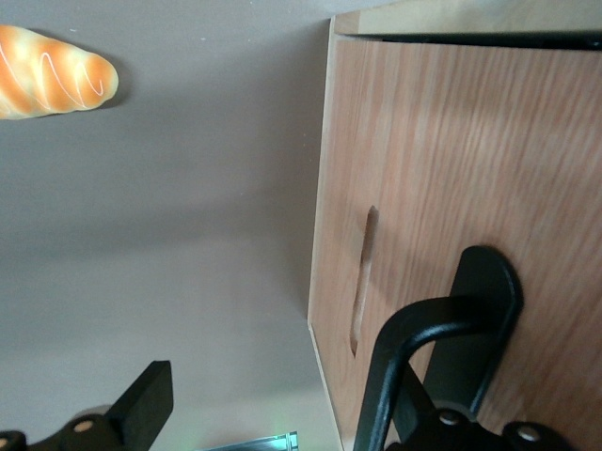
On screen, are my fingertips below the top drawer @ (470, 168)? yes
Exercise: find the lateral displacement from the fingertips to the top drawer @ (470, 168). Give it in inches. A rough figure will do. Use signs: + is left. -3
